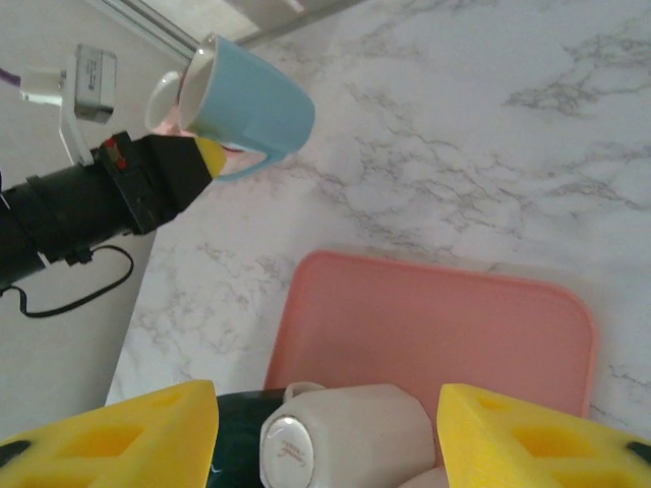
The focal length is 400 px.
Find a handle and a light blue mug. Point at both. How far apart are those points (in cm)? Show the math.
Handle: at (272, 158), depth ~ 37.5 cm
Light blue mug: at (238, 102), depth ~ 31.4 cm
Offset across the image ~ 3.6 cm
Depth offset = 37.5 - 31.4 = 6.1 cm
Straight-line distance = sqrt(offset across the image**2 + depth offset**2) = sqrt(3.6**2 + 6.1**2) = 7.1 cm
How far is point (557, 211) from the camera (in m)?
0.28
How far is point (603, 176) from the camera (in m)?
0.27
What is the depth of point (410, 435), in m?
0.26
